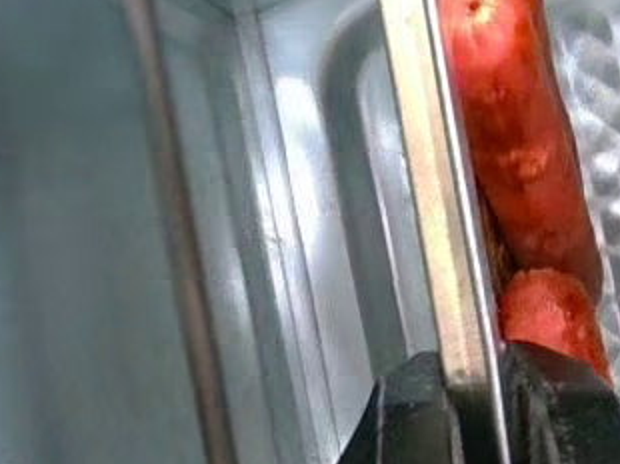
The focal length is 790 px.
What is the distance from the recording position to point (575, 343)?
111 mm

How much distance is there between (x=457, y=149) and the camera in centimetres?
8.3

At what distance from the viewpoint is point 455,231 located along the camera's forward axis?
82 millimetres

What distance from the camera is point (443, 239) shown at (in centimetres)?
8.2

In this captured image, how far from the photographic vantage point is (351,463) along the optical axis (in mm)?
72

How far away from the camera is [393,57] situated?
8.5 centimetres

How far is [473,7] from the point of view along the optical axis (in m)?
0.10

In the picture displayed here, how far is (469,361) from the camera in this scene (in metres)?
0.08

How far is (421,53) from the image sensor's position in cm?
8.4
